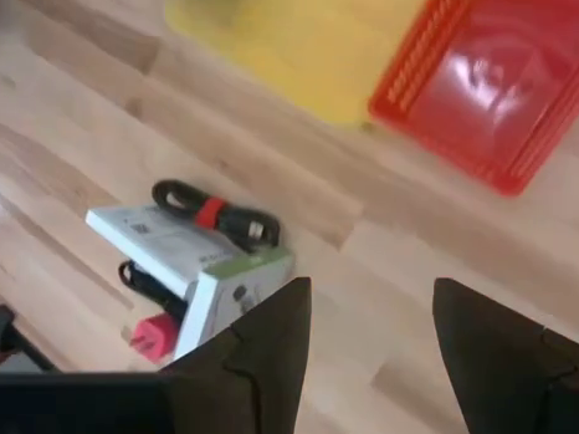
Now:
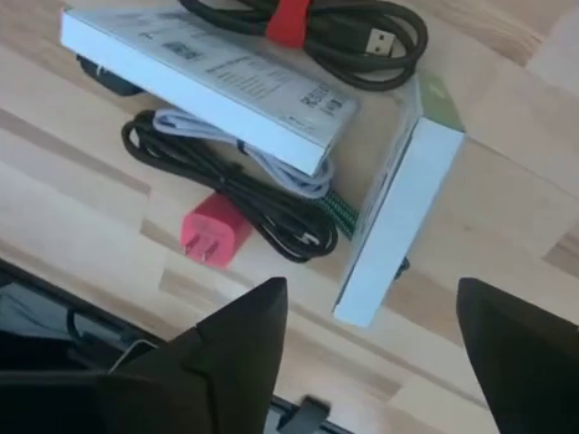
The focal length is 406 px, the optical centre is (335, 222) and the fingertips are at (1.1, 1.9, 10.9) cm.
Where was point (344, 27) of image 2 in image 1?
[236, 221]
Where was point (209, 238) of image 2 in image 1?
[150, 339]
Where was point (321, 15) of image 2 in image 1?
[225, 214]
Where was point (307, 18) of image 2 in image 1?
[217, 215]
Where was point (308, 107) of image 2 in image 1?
[199, 263]
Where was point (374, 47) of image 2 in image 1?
[253, 232]
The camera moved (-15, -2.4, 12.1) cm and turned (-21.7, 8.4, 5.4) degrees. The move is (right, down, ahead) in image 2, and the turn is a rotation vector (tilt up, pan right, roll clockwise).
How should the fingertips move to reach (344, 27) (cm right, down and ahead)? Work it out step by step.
Same point in image 1: (236, 221)
Lens distortion: small
Corrected for the turn = (236, 221) rotated by (21.7, -8.4, -5.4) degrees = (152, 69)
Shift in x = 152 - 344 = -192 px
Pixels from centre = 152 - 335 = -183 px
Depth = (focal length · move right - pixels from centre · move ahead) / shift = (406 · (-15) - (-183) · 12.1) / (-192) = (-6090 - (-2214.3)) / (-192) = -3875.7 / (-192) = 20.2 cm
Right of the camera = (x - centre x) · depth / focal length = (344 - 335) · 20.2 / 406 = 0.4 cm
Down from the camera = (y - centre y) · depth / focal length = (27 - 222) · 20.2 / 406 = -9.7 cm
From the fingertips = (right, down, depth) - fingertips = (0.4, -9.7, 20.2) - (1.1, 1.9, 10.9) = (-0.7, -11.6, 9.3) cm
Between the fingers? no
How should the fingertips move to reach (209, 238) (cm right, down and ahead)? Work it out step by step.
Same point in image 1: (150, 339)
Lens distortion: small
Corrected for the turn = (150, 339) rotated by (21.7, -8.4, -5.4) degrees = (88, 205)
Shift in x = 88 - 209 = -121 px
Pixels from centre = 88 - 335 = -247 px
Depth = (focal length · move right - pixels from centre · move ahead) / shift = (406 · (-15) - (-247) · 12.1) / (-121) = (-6090 - (-2988.7)) / (-121) = -3101.3 / (-121) = 25.6 cm
Right of the camera = (x - centre x) · depth / focal length = (209 - 335) · 25.6 / 406 = -7.9 cm
Down from the camera = (y - centre y) · depth / focal length = (238 - 222) · 25.6 / 406 = 1.0 cm
From the fingertips = (right, down, depth) - fingertips = (-7.9, 1.0, 25.6) - (1.1, 1.9, 10.9) = (-9.0, -0.9, 14.7) cm
Between the fingers? no
